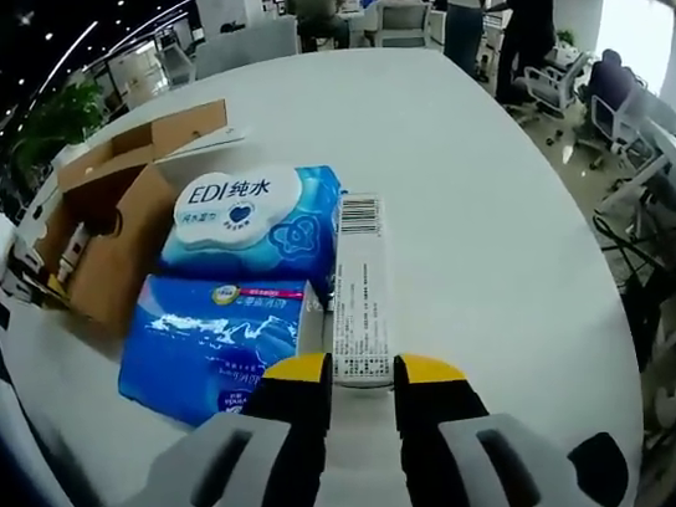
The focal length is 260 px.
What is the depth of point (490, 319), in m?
0.171
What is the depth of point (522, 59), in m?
1.512
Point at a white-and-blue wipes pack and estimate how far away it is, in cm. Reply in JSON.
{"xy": [252, 224], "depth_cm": 15.8}
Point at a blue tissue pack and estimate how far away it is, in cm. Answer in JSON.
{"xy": [215, 341], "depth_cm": 11.5}
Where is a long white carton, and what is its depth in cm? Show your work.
Pixel: (363, 296)
Endpoints: (334, 290), (385, 290)
Size in the image = 385 − 334 = 51 px
Physical size ≈ 2.5 cm
Distance from the camera = focal length × physical size / size in the image = 260 × 2.5 / 51 = 12.7 cm
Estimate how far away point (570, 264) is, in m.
0.188
